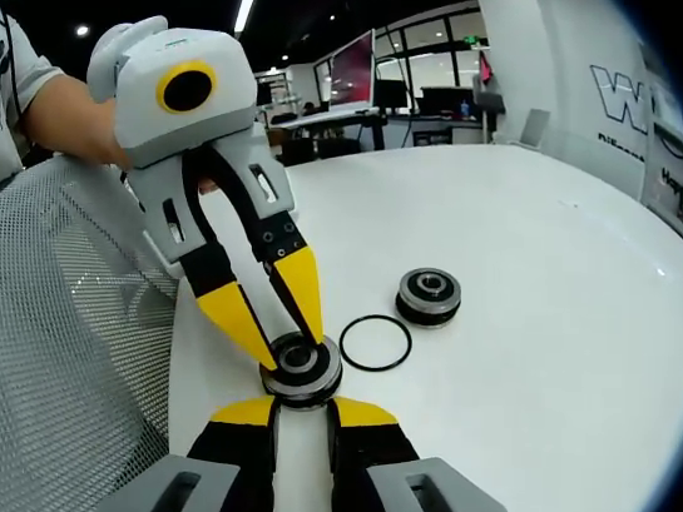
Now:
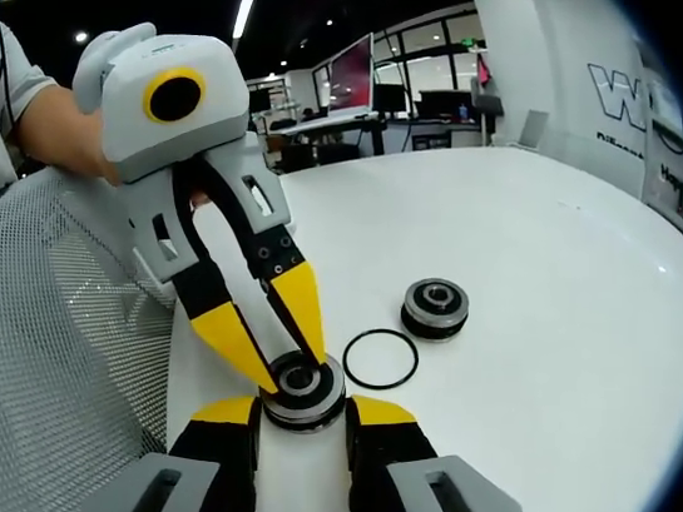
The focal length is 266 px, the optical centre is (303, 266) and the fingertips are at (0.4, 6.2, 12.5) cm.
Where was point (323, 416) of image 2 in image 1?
[318, 394]
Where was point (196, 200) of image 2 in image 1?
[203, 187]
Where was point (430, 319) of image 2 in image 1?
[424, 306]
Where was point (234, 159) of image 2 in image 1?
[242, 148]
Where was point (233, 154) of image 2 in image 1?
[241, 144]
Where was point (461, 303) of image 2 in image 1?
[454, 291]
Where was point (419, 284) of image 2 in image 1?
[413, 273]
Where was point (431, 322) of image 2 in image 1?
[425, 308]
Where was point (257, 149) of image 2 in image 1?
[264, 139]
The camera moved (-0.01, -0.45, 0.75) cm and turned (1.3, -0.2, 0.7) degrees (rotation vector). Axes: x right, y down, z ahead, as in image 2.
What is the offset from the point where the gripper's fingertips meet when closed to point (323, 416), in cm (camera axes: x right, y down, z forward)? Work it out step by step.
In image 1: (318, 394)
Lens distortion: too large to triangulate
Depth ≈ 10.4 cm
Right of the camera ≈ 0.9 cm
Down from the camera ≈ 6.6 cm
From the fingertips = (right, down, depth) − fingertips = (0.9, 6.6, 10.4) − (0.4, 6.2, 12.5) = (0.5, 0.4, -2.1) cm
Is that point where the fingertips would close? yes
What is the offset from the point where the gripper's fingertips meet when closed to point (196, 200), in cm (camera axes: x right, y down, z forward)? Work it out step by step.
In image 1: (203, 187)
Lens distortion: small
Without the rotation = (203, 187) rotated by (-1.3, 0.2, -0.7) degrees = (204, 195)
Parallax in x = 204 − 196 = 8 px, too small to triangulate
Depth ≈ 16.8 cm
Right of the camera ≈ -7.3 cm
Down from the camera ≈ -4.5 cm
From the fingertips = (right, down, depth) − fingertips = (-7.3, -4.5, 16.8) − (0.4, 6.2, 12.5) = (-7.7, -10.7, 4.3) cm
Is that point where the fingertips would close? no
